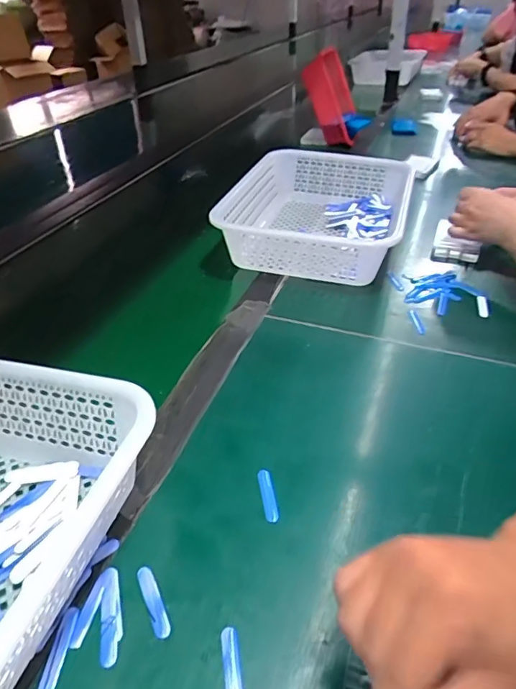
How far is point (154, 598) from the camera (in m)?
0.343
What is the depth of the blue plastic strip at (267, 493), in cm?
41.7
